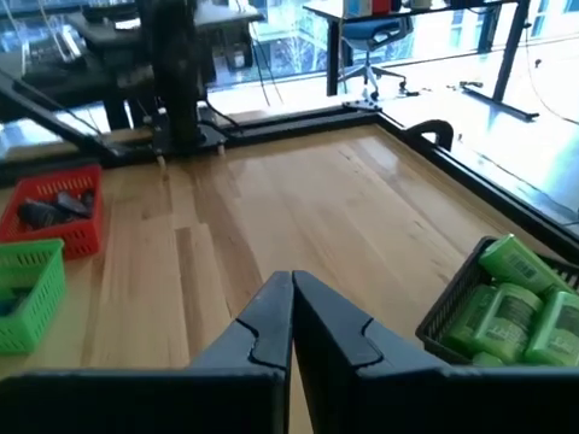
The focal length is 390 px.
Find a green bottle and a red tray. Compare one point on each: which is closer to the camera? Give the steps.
Green bottle: at (566, 339), depth ≈ 27.4 cm
Red tray: at (77, 233), depth ≈ 45.3 cm
Comparison: 27.4 < 45.3
Answer: green bottle
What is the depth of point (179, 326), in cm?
38.2
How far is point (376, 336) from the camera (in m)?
0.067
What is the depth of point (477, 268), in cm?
35.6
